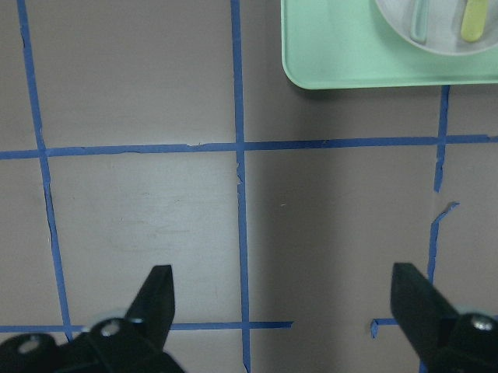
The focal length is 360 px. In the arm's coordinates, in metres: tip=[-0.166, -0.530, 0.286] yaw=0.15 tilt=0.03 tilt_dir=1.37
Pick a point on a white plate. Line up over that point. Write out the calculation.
White plate: pixel (445, 40)
Where the gripper would land: (267, 175)
Offset right in the image ≈ 0.202 m
Offset up in the image ≈ 0.153 m
Image right, in the arm's axes = (cos(yaw), sin(yaw)) = (cos(0.15), sin(0.15)) = (0.989, 0.149)
Image up, in the arm's axes = (-sin(yaw), cos(yaw)) = (-0.149, 0.989)
Move = offset right × image right + offset up × image up = 0.202 × (0.989, 0.149) + 0.153 × (-0.149, 0.989) = (0.177, 0.181) m
Goal = tip + move = (-0.166, -0.530) + (0.177, 0.181) = (0.011, -0.349) m
Length of the move = √(0.177² + 0.181²) = 0.253 m
Lined up already (within 0.02 m)? 0.253 ≥ 0.02, so no
